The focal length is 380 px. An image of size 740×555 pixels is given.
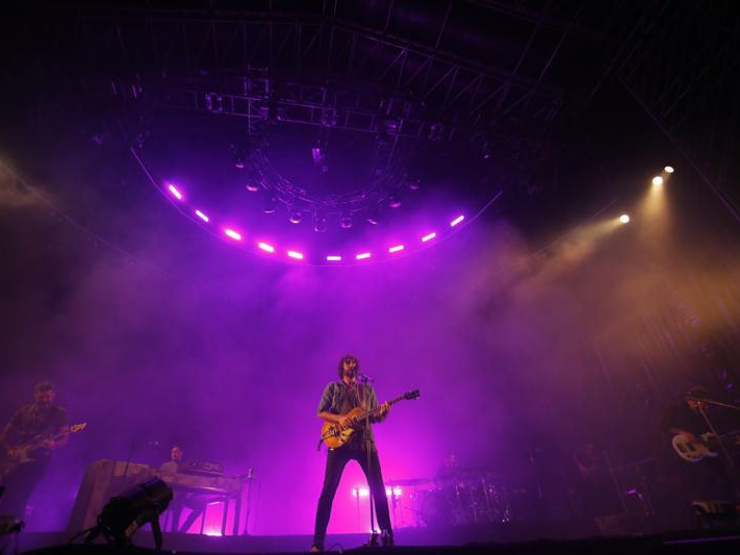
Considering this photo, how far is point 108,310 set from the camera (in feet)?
29.9

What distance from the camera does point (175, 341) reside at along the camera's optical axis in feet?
33.4

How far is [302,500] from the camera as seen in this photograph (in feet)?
32.3

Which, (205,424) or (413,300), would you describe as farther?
(413,300)

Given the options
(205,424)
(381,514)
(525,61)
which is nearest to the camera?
(381,514)

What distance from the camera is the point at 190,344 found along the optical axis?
34.4ft

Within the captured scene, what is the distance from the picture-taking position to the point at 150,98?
21.5ft

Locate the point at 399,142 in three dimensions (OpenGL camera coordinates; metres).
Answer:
(0.65, 3.07, -8.77)

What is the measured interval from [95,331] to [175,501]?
4.67 metres

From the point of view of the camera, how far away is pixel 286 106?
7774mm

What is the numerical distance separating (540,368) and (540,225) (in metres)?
3.95

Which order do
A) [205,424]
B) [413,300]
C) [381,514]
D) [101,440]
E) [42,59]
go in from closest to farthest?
[381,514] < [42,59] < [101,440] < [205,424] < [413,300]

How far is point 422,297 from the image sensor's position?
11938mm

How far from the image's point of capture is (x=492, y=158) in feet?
26.7

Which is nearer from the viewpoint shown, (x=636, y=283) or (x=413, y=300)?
(x=636, y=283)

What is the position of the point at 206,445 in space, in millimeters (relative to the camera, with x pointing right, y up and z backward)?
(-4233, -4332, -9735)

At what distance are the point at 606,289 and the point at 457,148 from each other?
503 centimetres

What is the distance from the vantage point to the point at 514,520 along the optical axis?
6.88 metres

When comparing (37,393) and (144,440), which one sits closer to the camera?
(37,393)

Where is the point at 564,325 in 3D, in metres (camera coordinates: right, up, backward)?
(5.20, -1.29, -10.55)

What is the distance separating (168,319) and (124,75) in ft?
20.4

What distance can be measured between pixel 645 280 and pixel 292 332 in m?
9.08

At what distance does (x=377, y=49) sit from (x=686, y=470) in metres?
8.57
